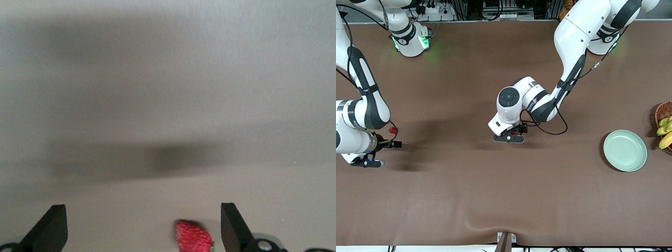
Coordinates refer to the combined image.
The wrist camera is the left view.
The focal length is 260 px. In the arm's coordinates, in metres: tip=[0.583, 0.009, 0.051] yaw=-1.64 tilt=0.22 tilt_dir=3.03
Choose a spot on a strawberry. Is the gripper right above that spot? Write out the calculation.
Strawberry: at (194, 242)
Where the gripper would land: (148, 162)
Gap right in the image ≈ 0.039 m
Gap up in the image ≈ -0.068 m
Image right, in the arm's axes = (cos(yaw), sin(yaw)) = (cos(-1.64), sin(-1.64)) = (-0.069, -0.998)
Image up, in the arm's axes = (-sin(yaw), cos(yaw)) = (0.998, -0.069)
Move = gap right × image right + gap up × image up = 0.039 × (-0.069, -0.998) + (-0.068) × (0.998, -0.069) = (-0.071, -0.034) m
New position = tip + move = (0.583, 0.009) + (-0.071, -0.034) = (0.512, -0.025) m
Length of the move = √((-0.071)² + (-0.034)²) = 0.079 m
Lined up (within 0.02 m)? 0.079 ≥ 0.02, so no
